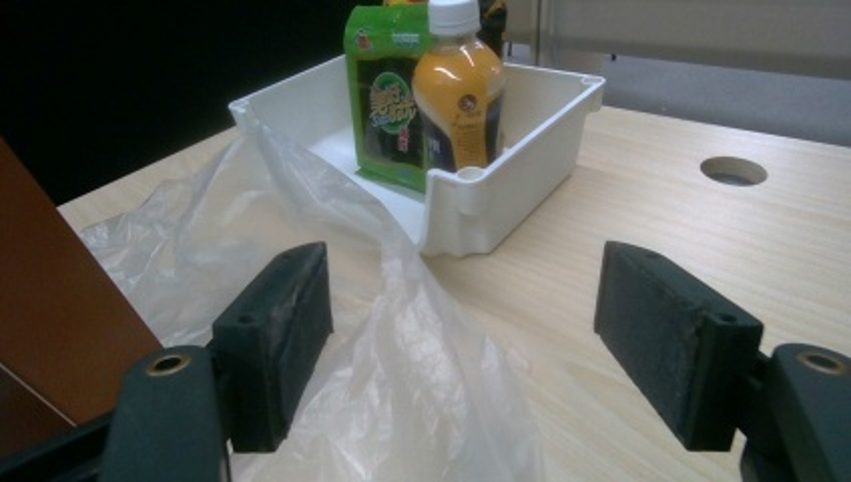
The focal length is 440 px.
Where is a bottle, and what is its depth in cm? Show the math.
Position in the image: (458, 75)
Edges: (414, 86), (504, 86)
Apparent span = 504 − 414 = 90 px
Real span ≈ 5.7 cm
Distance from the camera = focal length × real span ÷ apparent span = 440 × 5.7 ÷ 90 = 27.9 cm
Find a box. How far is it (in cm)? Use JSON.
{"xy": [456, 219], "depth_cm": 29.5}
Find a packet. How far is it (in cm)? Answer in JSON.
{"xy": [388, 39], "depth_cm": 34.9}
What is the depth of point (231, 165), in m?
0.234
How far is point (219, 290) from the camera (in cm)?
26.5
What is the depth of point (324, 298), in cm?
9.5
